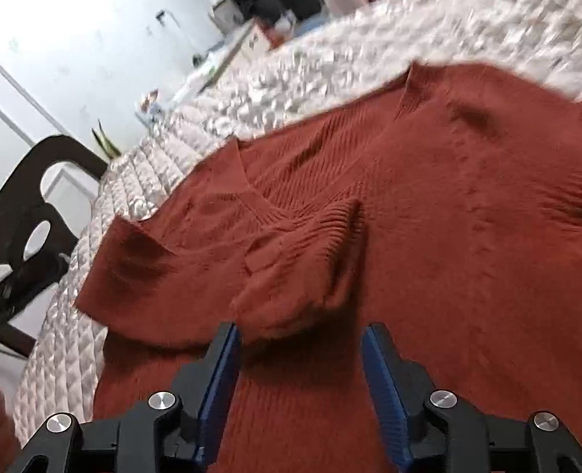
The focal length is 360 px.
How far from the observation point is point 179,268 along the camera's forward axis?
9.90 inches

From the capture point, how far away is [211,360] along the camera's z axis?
97 mm

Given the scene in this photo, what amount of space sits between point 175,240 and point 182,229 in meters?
0.011

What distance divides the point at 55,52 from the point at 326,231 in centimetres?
214.1

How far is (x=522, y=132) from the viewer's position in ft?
0.494

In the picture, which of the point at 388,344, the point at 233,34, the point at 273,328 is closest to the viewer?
the point at 388,344

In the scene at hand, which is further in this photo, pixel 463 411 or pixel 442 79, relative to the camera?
pixel 442 79

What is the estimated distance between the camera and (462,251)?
0.144 meters

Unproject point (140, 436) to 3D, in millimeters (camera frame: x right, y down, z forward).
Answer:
(-33, 43, 63)

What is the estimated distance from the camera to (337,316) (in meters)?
0.163

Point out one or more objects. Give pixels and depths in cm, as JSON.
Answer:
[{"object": "rust-red knit sweater", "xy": [475, 259], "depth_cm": 13.7}]

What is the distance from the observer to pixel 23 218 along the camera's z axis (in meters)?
0.505

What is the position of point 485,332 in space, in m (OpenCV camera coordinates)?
(0.074, 0.036, 0.117)

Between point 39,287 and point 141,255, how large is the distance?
0.093 m

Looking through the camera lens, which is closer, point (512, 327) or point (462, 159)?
point (512, 327)

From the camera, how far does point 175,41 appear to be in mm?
2371

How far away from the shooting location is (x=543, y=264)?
0.373ft

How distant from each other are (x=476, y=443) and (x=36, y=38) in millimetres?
2266
